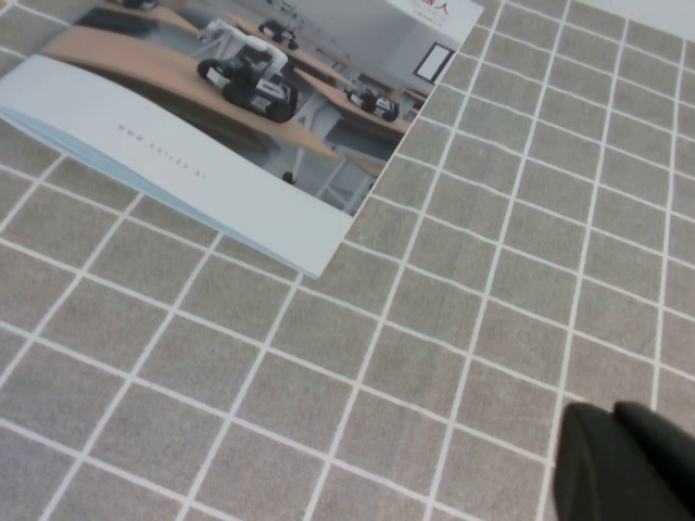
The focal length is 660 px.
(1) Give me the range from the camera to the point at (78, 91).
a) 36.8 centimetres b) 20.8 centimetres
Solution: a
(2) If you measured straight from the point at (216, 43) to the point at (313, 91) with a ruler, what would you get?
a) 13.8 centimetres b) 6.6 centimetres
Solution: b
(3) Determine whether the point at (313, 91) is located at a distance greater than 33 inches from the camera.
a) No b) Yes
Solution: a
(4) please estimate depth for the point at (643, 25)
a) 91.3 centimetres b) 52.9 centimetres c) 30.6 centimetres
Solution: b
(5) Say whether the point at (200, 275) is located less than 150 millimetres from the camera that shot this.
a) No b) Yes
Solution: a
